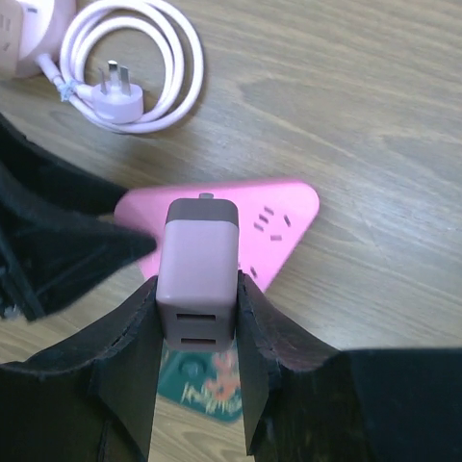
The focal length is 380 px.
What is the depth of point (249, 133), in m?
0.28
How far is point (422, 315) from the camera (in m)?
0.27
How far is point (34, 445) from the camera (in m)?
0.04
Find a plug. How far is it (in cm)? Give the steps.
Pixel: (116, 96)
Edge pixels: (117, 64), (117, 123)
Apparent size = 123 - 64 = 59 px
True size ≈ 4.1 cm
Depth = focal length · true size / apparent size = 380 · 4.1 / 59 = 26.4 cm
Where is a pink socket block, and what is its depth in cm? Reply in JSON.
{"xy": [279, 209], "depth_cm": 25.6}
